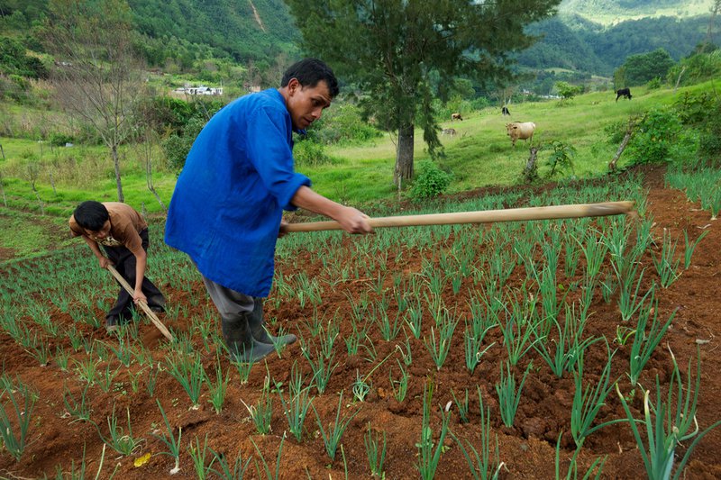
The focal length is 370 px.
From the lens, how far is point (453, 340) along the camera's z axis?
2092 millimetres

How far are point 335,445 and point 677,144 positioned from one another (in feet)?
29.0

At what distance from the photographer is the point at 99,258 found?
11.5 feet

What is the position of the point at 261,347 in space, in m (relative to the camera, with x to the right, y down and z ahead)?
(-0.69, 0.75, 2.56)

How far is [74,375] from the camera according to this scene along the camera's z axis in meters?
2.57

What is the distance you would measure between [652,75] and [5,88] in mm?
74718

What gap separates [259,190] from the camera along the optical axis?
2.07 metres

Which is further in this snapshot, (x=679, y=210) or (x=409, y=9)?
(x=409, y=9)

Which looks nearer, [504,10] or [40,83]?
[504,10]

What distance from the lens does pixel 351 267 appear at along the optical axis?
12.3 ft

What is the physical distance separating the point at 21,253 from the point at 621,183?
16010 millimetres

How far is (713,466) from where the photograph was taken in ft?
3.84

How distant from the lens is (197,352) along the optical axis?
7.04 ft

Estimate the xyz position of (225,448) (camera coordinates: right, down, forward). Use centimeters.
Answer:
(-57, 89, 156)

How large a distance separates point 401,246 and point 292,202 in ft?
8.00

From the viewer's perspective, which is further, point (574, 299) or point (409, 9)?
point (409, 9)

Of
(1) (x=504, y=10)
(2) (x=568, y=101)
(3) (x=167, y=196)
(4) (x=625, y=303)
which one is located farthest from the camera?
(2) (x=568, y=101)

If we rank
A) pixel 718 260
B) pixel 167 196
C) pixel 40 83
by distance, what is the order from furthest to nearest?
1. pixel 40 83
2. pixel 167 196
3. pixel 718 260

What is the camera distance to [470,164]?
1301 centimetres

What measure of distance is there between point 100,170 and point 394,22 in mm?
21117

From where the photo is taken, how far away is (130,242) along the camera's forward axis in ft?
10.9

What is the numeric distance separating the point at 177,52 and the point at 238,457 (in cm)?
6559

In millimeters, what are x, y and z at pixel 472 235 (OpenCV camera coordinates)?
(1119, -45, 3648)
